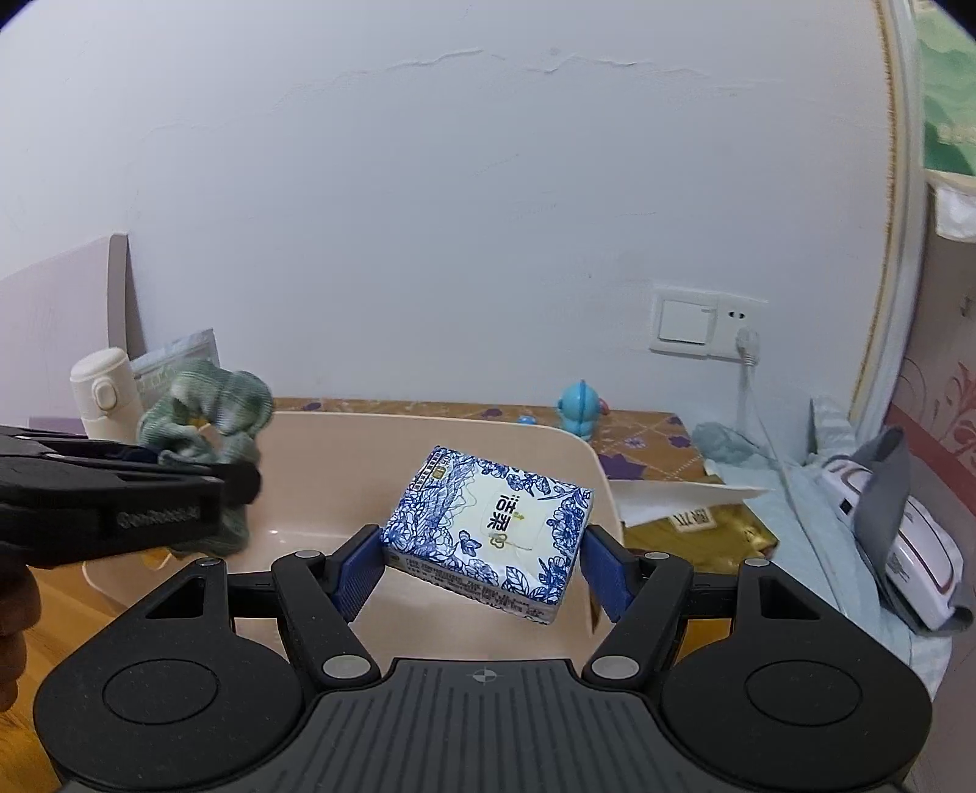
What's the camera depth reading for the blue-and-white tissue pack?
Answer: 134 millimeters
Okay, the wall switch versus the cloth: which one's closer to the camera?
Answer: The cloth
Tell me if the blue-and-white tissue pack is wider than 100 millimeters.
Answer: No
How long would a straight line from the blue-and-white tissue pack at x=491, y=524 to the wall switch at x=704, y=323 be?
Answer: 523 millimeters
